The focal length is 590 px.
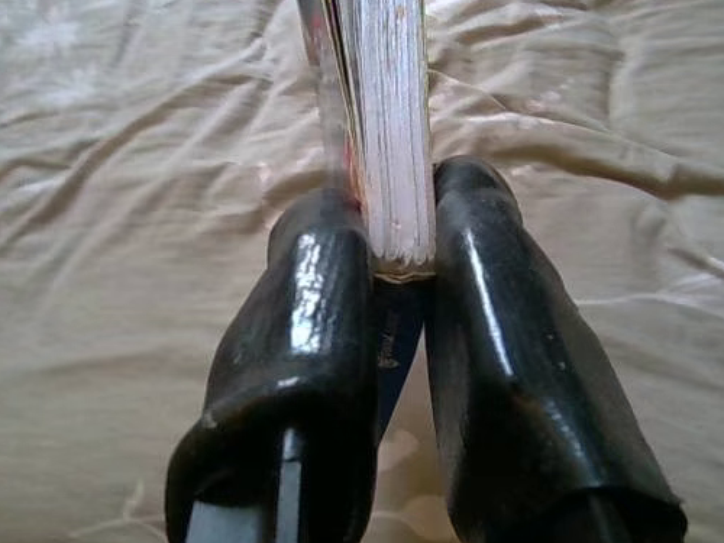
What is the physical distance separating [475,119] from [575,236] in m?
0.120

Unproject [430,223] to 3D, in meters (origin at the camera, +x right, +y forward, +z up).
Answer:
(0.009, 0.079, 0.006)

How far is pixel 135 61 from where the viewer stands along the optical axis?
54.4 cm

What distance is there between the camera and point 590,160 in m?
0.378

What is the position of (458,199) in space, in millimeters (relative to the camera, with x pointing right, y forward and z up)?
(13, 79, 10)

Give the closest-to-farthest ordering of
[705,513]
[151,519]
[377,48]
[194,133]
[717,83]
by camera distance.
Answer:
[377,48] < [705,513] < [151,519] < [717,83] < [194,133]

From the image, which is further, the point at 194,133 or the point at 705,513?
the point at 194,133

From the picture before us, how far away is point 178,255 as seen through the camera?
41.2 centimetres

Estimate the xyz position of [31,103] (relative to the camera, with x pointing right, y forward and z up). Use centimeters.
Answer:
(-31.0, 54.3, 15.7)

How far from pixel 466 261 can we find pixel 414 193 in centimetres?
1.6

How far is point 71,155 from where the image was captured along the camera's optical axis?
0.492 metres

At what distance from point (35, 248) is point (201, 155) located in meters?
0.145

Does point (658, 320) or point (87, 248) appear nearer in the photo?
point (658, 320)

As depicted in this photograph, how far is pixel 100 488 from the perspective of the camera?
0.338 metres

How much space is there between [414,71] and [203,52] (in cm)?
50.4

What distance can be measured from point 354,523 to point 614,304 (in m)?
0.282

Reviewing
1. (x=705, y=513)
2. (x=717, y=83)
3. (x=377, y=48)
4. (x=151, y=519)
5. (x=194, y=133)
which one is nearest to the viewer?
(x=377, y=48)

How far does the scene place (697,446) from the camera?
275mm

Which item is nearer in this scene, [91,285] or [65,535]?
[65,535]

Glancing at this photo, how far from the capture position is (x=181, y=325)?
0.381 m

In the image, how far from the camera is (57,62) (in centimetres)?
56.8

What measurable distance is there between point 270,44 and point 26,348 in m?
0.317

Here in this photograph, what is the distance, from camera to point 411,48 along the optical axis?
8.1cm
